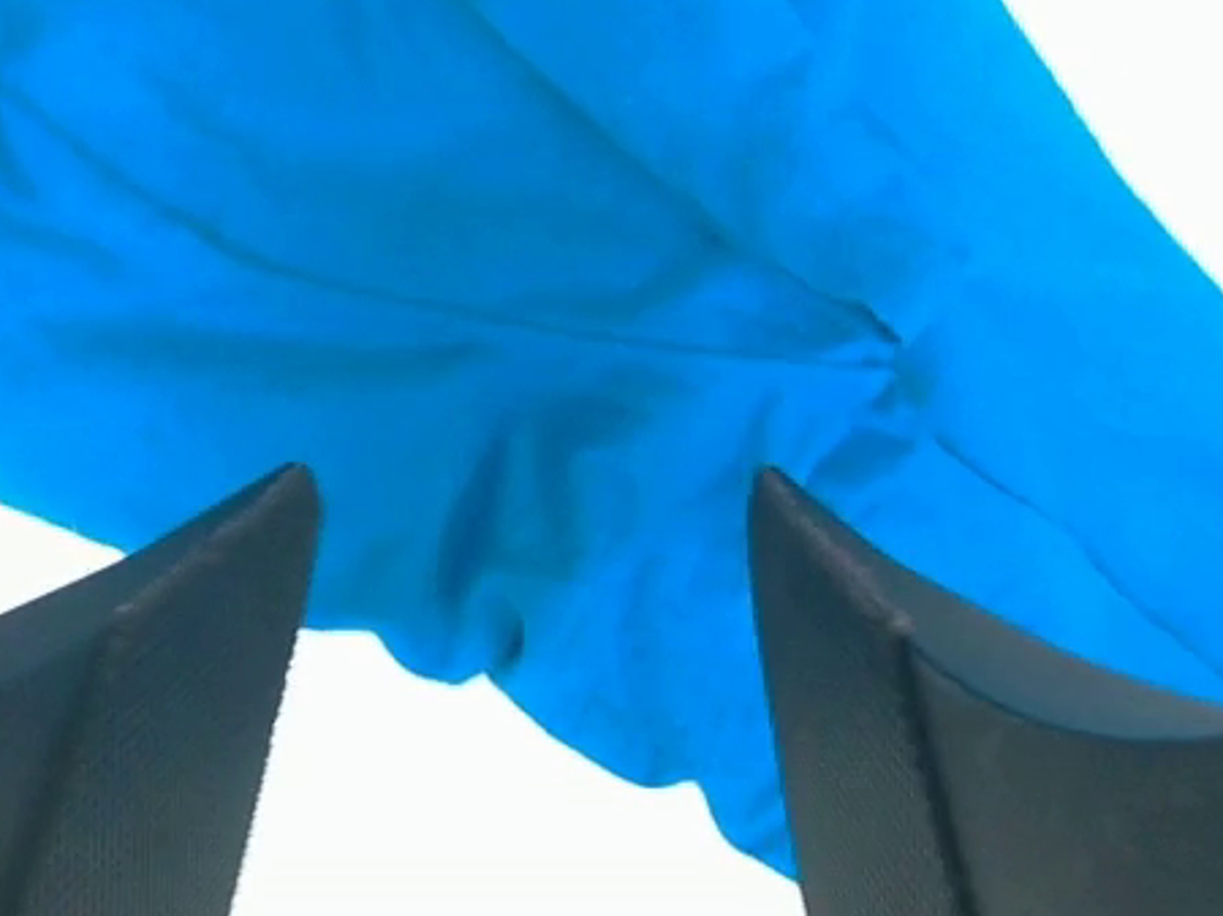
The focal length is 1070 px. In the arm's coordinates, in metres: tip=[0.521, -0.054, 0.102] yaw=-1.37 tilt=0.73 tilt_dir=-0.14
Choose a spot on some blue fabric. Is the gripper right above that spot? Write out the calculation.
Blue fabric: at (468, 107)
Where the gripper would land: (432, 369)
Gap right in the image ≈ 0.008 m
Gap up in the image ≈ 0.054 m
Image right, in the arm's axes = (cos(yaw), sin(yaw)) = (cos(-1.37), sin(-1.37)) = (0.199, -0.980)
Image up, in the arm's axes = (-sin(yaw), cos(yaw)) = (0.980, 0.199)
Move = gap right * image right + gap up * image up = 0.008 * (0.199, -0.980) + 0.054 * (0.980, 0.199) = (0.055, 0.003) m
New position = tip + move = (0.521, -0.054) + (0.055, 0.003) = (0.576, -0.051) m
Length of the move = sqrt(0.055^2 + 0.003^2) = 0.055 m
Lined up (within 0.02 m)? 0.055 >= 0.02, so no
